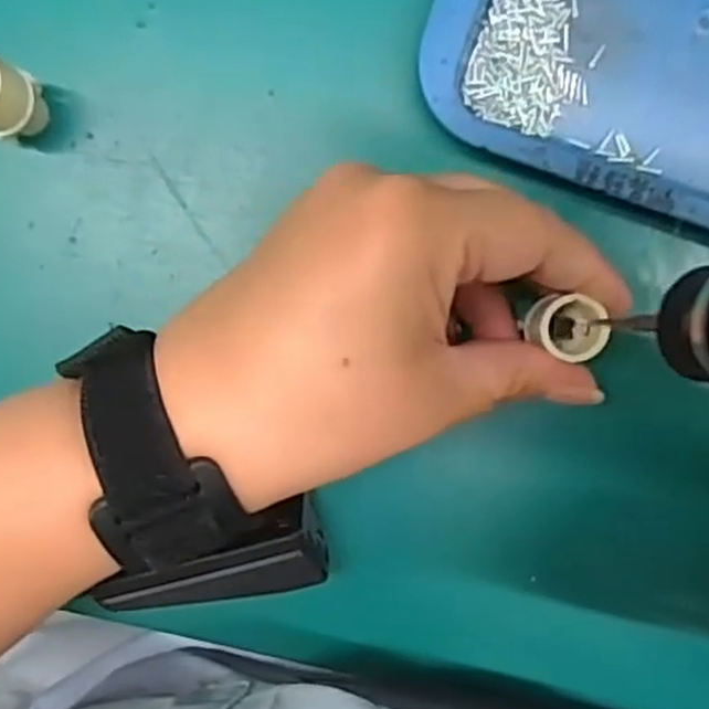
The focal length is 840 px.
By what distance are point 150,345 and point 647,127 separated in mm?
166

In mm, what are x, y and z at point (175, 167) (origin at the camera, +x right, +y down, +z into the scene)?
(-57, -58, 269)

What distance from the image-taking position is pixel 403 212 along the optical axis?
0.20 meters

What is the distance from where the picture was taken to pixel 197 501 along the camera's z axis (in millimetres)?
203

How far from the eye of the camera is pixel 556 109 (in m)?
0.27

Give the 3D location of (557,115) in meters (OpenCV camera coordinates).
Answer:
(0.061, -0.071, 0.267)

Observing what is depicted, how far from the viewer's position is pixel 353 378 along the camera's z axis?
0.668ft

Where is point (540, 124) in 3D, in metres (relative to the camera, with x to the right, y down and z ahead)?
(0.056, -0.068, 0.266)

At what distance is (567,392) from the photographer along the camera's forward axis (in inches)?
9.63

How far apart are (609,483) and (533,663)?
69mm

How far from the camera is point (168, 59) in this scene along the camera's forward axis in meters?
0.27

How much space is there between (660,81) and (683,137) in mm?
18

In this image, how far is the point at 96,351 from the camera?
214 millimetres

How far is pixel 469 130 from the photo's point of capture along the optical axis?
0.813 feet

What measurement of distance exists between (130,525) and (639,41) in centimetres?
20.6

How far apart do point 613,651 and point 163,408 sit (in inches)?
7.21

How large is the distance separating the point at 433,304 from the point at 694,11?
134mm

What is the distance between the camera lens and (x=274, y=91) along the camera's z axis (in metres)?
0.27
